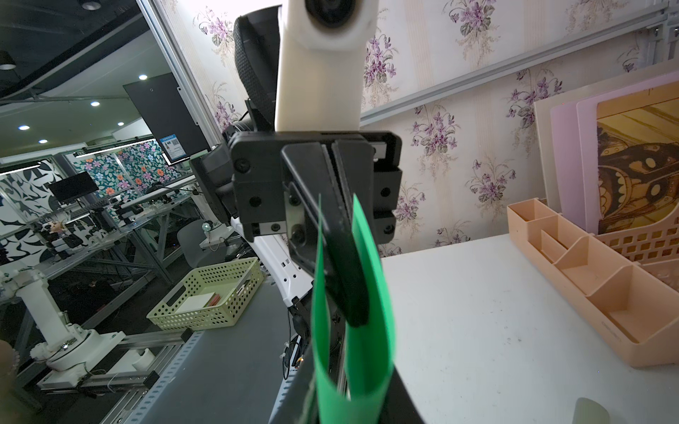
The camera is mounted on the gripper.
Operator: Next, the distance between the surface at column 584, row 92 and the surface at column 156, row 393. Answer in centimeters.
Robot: 110.9 centimeters
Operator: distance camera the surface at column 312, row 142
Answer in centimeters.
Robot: 12.1 centimeters
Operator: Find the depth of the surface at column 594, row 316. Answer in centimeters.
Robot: 37.7 centimeters
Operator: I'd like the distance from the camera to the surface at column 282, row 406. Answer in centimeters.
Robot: 6.4 centimeters
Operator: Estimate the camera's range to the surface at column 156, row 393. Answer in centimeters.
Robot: 56.3 centimeters
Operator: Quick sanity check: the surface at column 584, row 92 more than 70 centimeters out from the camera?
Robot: No
